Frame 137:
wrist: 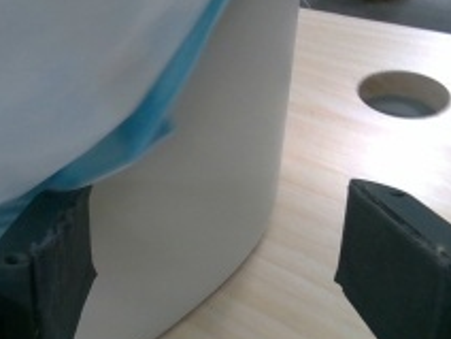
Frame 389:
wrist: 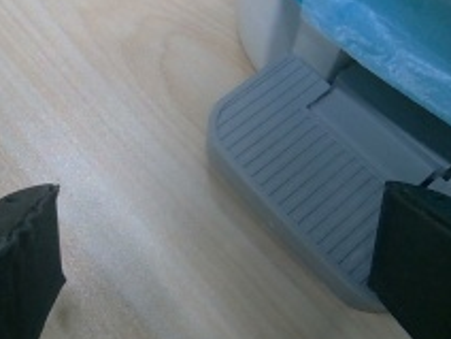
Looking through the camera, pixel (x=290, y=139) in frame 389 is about 0.122 m away.
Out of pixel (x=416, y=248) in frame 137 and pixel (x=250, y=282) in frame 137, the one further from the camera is pixel (x=250, y=282) in frame 137.
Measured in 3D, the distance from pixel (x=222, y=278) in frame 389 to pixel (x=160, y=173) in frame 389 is 0.035 m.
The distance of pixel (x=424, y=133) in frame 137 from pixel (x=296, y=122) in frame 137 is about 0.068 m.
